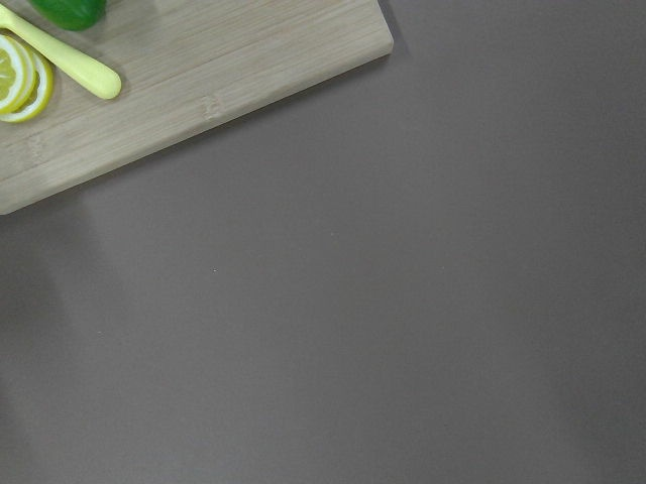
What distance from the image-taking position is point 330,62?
0.35 metres

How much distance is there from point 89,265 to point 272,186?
15.6 centimetres

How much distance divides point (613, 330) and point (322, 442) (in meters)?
0.24

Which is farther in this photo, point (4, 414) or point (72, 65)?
point (4, 414)

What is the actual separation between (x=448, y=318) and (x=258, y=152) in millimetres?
196

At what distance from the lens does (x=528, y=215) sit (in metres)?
0.36

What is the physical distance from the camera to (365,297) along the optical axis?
366mm

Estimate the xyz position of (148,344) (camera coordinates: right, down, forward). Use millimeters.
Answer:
(-137, 78, 369)

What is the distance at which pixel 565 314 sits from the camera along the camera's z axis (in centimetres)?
36.5

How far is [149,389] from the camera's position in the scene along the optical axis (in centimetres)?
37.0

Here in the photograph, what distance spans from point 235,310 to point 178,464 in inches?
5.20

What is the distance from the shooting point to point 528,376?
36.7 centimetres

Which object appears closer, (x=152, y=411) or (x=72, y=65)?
(x=72, y=65)

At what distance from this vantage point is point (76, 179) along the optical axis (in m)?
0.35

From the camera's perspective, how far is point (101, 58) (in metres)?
0.35

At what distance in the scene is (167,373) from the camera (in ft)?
1.21

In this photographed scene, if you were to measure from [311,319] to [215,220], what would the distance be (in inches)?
4.23

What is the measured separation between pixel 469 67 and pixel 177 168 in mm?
239

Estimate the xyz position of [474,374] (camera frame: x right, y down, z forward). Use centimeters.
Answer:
(11.8, 10.2, 36.8)

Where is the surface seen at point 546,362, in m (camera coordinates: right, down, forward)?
(0.174, 0.092, 0.367)
